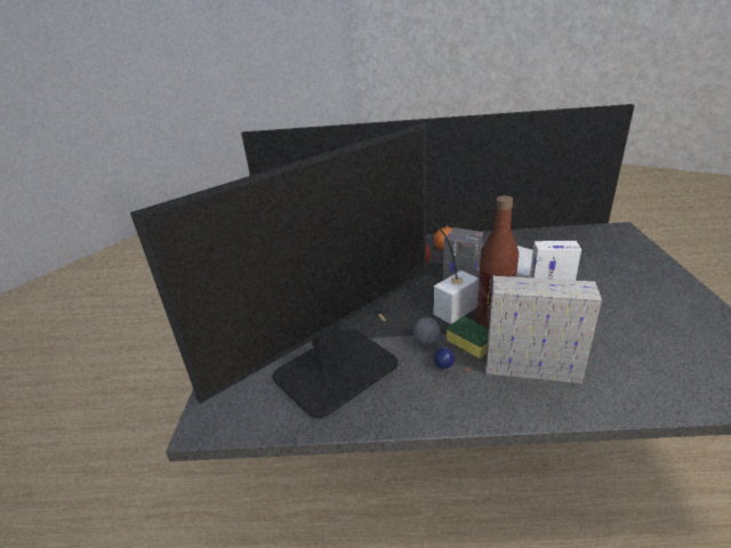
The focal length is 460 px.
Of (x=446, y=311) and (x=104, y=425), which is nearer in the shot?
(x=446, y=311)

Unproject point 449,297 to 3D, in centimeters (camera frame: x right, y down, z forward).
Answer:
(18.5, 5.2, 101.4)

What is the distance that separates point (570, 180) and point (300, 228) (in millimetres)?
1103

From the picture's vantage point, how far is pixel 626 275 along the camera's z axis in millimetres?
1170

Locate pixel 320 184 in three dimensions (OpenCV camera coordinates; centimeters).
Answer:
(-7.3, -14.5, 74.6)

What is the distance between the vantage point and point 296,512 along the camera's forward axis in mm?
1330

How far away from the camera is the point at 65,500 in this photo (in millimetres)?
1413

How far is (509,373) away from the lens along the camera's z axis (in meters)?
0.893

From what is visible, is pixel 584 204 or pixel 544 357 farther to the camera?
pixel 584 204

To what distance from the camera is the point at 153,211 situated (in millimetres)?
587

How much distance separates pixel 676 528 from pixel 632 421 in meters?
0.707

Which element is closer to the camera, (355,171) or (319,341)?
(355,171)

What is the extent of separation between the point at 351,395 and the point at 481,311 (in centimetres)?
34.1

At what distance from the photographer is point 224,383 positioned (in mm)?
759

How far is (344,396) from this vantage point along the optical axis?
86.7 cm

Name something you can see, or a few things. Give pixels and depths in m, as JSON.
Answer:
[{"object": "box", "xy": [463, 252], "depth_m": 1.129}, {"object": "monitor", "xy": [291, 267], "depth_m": 0.767}, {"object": "sponge", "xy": [468, 336], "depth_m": 0.955}, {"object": "ball", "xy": [426, 330], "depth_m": 0.962}]

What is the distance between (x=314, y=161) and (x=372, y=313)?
1.556ft

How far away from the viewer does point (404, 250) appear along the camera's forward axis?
949 mm
